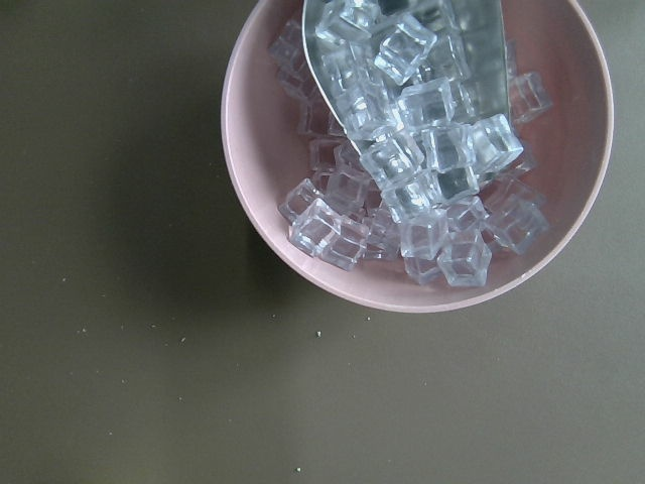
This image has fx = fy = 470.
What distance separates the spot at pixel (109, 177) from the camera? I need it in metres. approx. 0.338 metres
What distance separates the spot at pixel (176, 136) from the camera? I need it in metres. approx. 0.336 metres
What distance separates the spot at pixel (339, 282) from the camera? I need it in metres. approx. 0.252 metres
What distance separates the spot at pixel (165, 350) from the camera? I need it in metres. approx. 0.339 metres
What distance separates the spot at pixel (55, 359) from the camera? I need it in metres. approx. 0.341 metres
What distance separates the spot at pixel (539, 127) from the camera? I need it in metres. approx. 0.283 metres
